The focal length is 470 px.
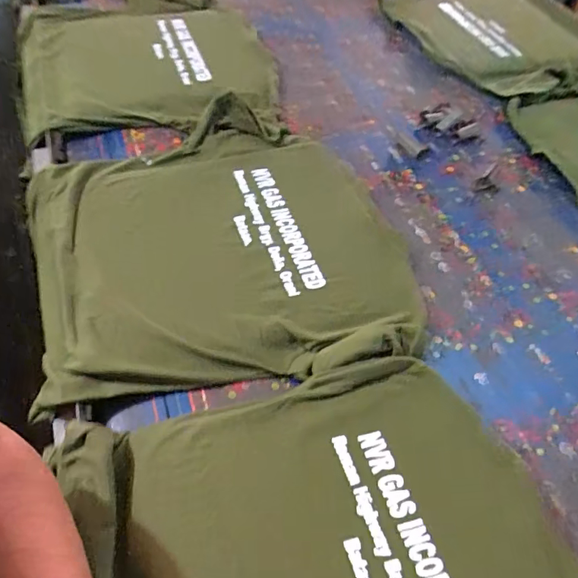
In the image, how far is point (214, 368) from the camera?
22.83 inches

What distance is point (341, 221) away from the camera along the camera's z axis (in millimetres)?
773

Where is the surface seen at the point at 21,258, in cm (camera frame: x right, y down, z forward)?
(-64.1, -7.4, 107.0)

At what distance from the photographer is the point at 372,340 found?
0.619 m

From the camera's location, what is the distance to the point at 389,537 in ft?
1.565

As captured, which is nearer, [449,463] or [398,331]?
[449,463]

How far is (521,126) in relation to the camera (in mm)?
1091

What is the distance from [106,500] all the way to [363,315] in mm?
412

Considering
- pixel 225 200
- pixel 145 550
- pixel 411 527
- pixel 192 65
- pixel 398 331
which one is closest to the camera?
pixel 145 550

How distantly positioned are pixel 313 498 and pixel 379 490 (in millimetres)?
73

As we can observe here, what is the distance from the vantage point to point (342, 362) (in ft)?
1.969

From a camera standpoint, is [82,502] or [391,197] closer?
[82,502]

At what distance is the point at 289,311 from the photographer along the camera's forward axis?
0.656 metres

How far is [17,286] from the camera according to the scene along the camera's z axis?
43.06 inches

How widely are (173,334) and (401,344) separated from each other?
291mm

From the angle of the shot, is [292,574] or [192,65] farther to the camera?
[192,65]

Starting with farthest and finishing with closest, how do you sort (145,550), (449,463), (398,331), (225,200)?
(225,200)
(398,331)
(449,463)
(145,550)

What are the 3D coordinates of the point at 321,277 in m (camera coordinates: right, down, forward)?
(0.041, -0.012, 0.708)

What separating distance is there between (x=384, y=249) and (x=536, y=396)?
286 millimetres

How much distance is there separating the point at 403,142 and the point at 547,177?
0.254 meters

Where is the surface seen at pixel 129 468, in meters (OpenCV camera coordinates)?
(-0.171, 0.194, 0.469)

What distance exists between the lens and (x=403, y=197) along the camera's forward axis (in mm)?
881

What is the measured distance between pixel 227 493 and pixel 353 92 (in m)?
0.838
